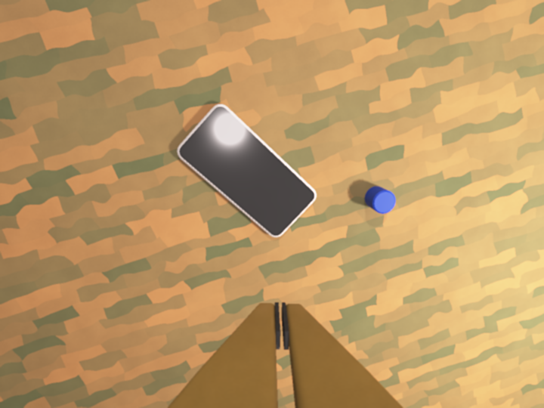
**Question:** Tell me whether the jaws would still fall short of the phone once pushed 7 inches along their axis.
**Answer:** Yes.

**Question:** Give me the in-plane correction for aiming the gripper at the phone. Measure in inches. Number only. Count right and up as positive.
**Answer:** -1.1, 1.8

**Question:** depth from camera for the cylinder
Measure in inches. Number only.
**Answer:** 14.4

